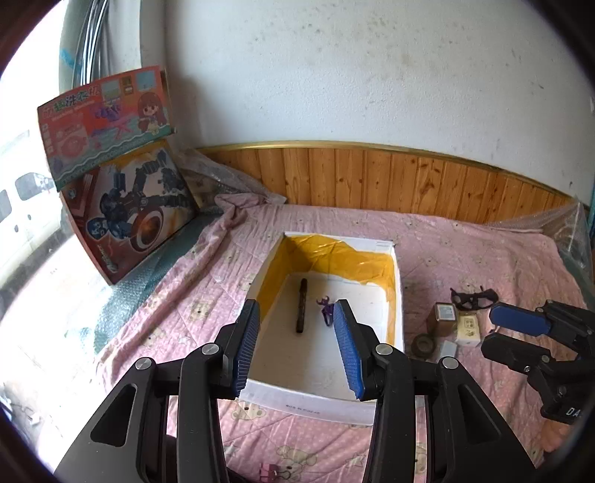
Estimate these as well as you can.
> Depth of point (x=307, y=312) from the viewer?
44.2cm
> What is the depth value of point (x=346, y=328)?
9.4cm
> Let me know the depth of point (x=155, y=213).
65.1cm
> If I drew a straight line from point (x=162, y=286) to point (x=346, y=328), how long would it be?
55.4cm
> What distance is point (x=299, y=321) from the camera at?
41.6cm
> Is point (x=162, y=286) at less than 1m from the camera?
yes
